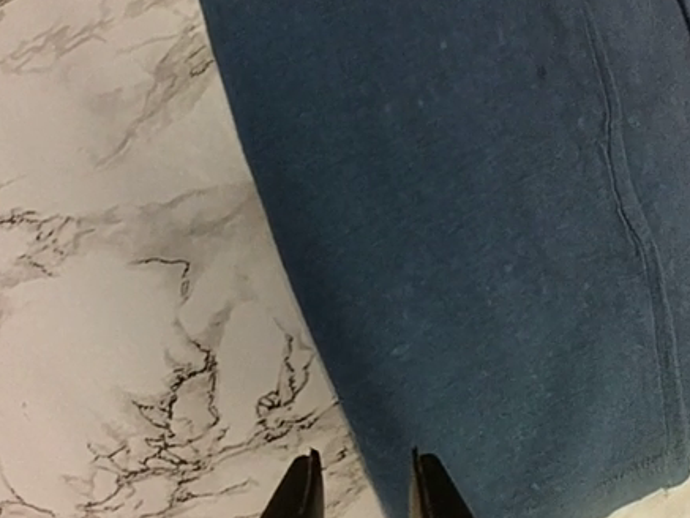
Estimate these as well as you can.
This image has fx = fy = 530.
How much does the wrist need to advance for the fingertips to be even with the blue cloth at <532, 56>? Report lengths in mm. Roughly is fine.
Answer:
85 mm
Lining up with the blue cloth at <532, 56> — what's the left/right and up/down move for the gripper? Report lengths in mm. Roughly is fine.
Answer:
right by 47 mm, up by 65 mm
